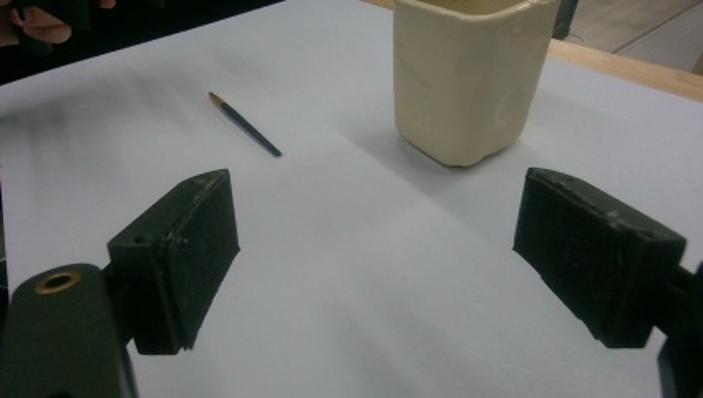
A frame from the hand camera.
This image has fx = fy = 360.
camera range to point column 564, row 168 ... 256 millimetres
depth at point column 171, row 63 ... 454 millimetres
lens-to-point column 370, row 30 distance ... 482 millimetres
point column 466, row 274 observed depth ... 200 millimetres
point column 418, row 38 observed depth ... 222 millimetres
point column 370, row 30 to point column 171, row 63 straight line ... 261 millimetres
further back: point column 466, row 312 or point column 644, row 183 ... point column 644, row 183
